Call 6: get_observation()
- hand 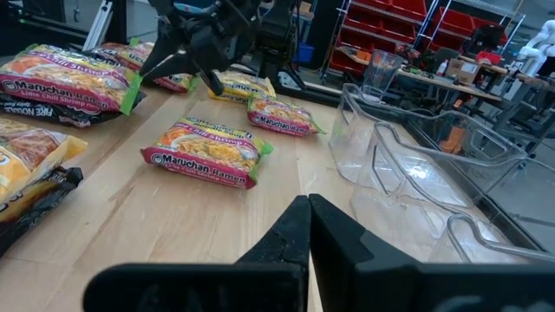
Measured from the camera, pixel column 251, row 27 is 0.439m away.
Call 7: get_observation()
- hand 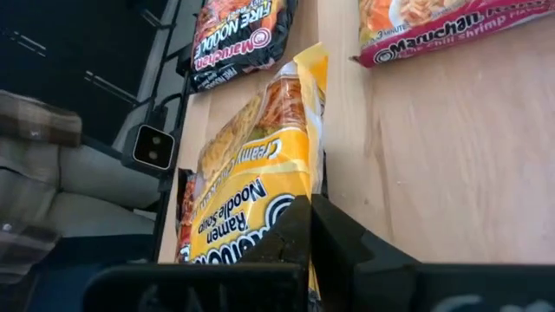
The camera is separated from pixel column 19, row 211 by 0.541m.
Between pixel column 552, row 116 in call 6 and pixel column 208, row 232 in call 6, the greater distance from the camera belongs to pixel column 552, row 116 in call 6.
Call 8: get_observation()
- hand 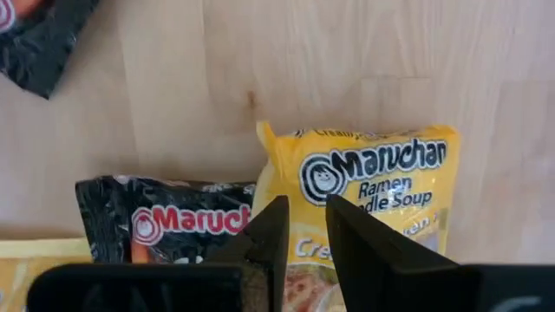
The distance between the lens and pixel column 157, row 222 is 0.157m.
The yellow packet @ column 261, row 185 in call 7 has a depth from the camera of 0.117m.
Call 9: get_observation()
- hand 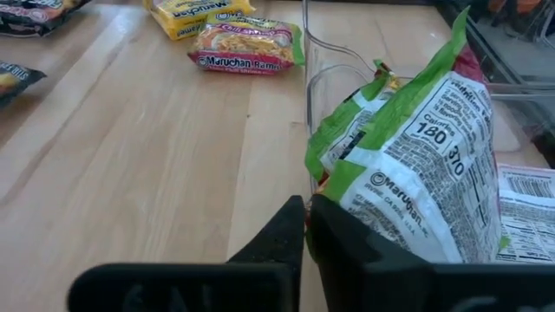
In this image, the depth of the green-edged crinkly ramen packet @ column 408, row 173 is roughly 0.096m.
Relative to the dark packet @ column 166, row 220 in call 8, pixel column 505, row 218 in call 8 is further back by 0.048m.
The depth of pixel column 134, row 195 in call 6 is 0.282m.
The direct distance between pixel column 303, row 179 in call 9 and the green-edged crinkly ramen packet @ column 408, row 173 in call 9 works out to 0.158m.
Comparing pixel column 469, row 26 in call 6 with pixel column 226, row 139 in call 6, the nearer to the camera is pixel column 226, row 139 in call 6.
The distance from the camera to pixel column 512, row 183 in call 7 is 0.145m.
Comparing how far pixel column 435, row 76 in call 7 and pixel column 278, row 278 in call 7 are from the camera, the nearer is pixel column 278, row 278 in call 7.
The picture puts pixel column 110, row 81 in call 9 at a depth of 0.338m.
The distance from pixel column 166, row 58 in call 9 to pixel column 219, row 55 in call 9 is 0.089m.
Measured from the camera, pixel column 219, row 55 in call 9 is 0.333m away.
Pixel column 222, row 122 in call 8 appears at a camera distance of 0.171m.
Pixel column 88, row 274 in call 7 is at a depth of 0.805m.
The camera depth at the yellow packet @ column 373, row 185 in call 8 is 0.130m.
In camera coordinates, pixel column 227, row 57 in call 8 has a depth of 0.162m.
